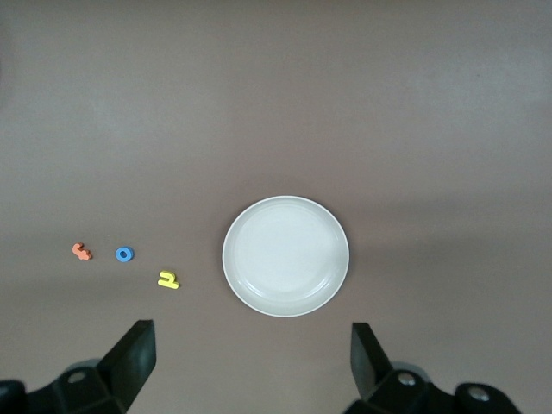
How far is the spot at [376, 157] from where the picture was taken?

51.8 cm.

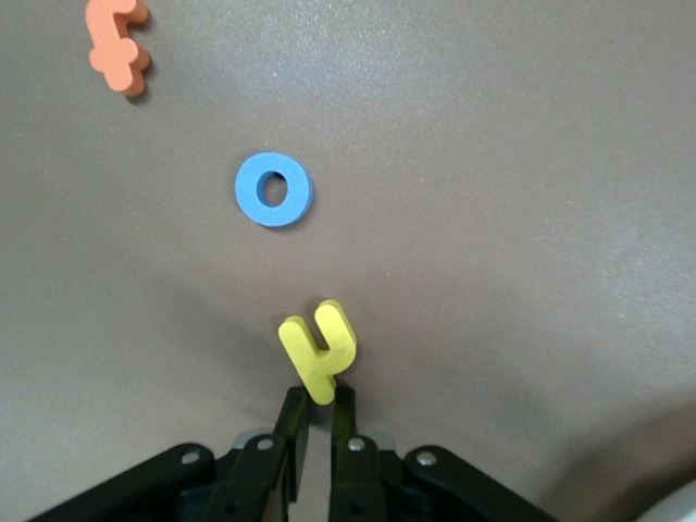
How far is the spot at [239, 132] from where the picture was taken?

14.5 cm.

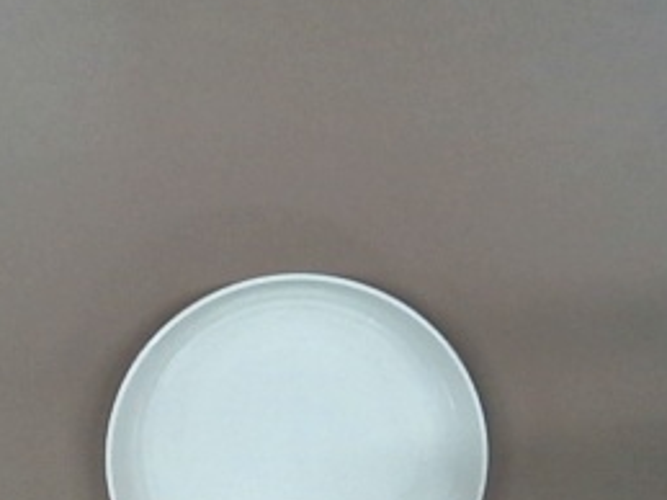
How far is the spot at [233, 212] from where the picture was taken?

51.7 cm.

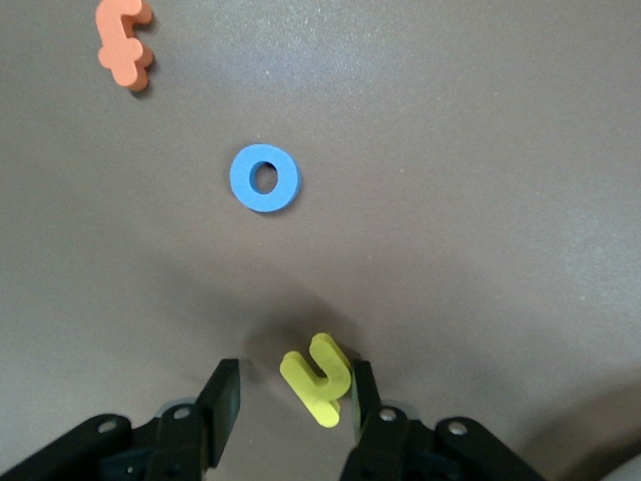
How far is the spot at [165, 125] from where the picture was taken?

14.8 cm.

